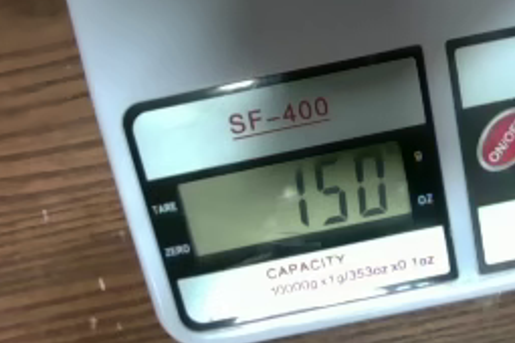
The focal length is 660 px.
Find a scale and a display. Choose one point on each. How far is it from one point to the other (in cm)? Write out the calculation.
Scale: at (408, 140), depth: about 15.1 cm
Display: at (316, 194), depth: about 15.4 cm
Gap in the image plane: about 2.5 cm
Depth gap = 15.4 - 15.1 = 0.3 cm
Total distance = sqrt(gap in the image plane^2 + depth gap^2) = sqrt(2.5^2 + 0.3^2) = 2.5 cm
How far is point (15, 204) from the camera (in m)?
0.169
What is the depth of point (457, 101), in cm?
14.9
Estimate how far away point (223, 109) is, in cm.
14.7
